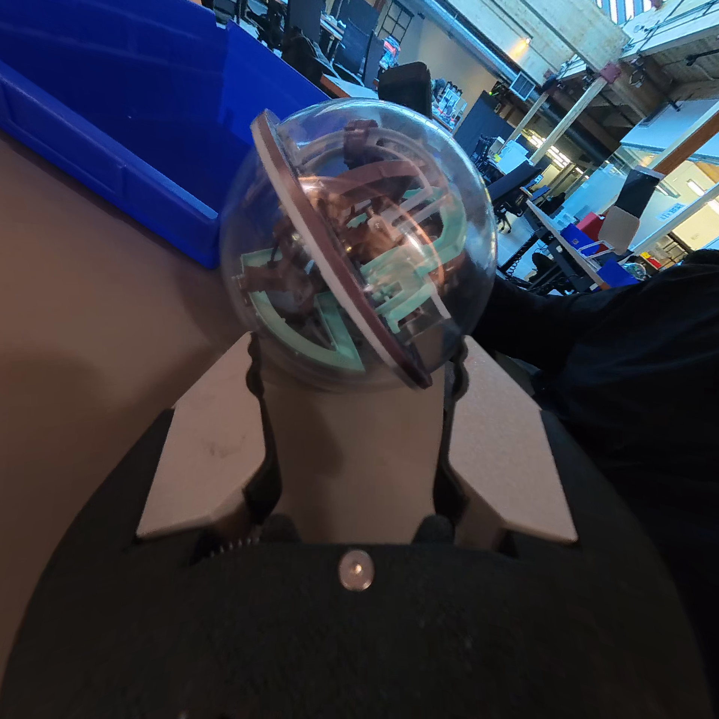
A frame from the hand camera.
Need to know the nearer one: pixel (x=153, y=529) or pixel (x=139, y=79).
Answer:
Pixel (x=153, y=529)
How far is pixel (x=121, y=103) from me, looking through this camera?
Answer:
28.9cm
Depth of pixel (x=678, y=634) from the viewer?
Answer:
4.6cm
